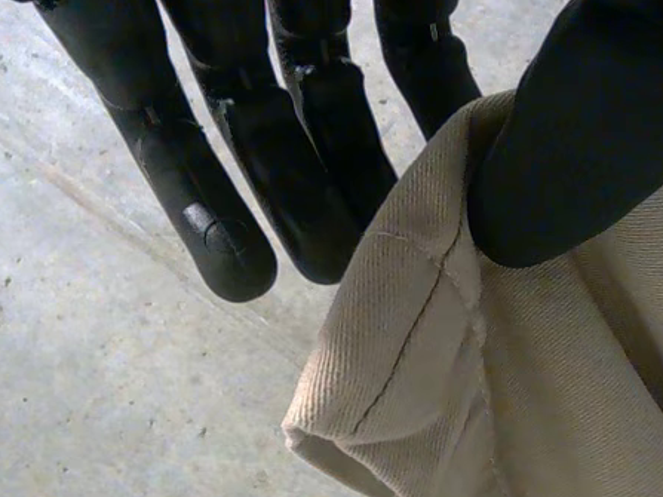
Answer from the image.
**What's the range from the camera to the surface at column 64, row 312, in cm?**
Maybe 72.4 cm.

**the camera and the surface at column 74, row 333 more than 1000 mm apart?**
No.

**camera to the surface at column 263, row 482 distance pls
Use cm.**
Close to 64.8 cm.

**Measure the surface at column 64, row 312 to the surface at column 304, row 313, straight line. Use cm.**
Around 28.5 cm, point to point.

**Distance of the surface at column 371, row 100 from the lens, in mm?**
860 mm or so.

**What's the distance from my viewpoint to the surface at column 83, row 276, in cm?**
I'd say 74.3 cm.

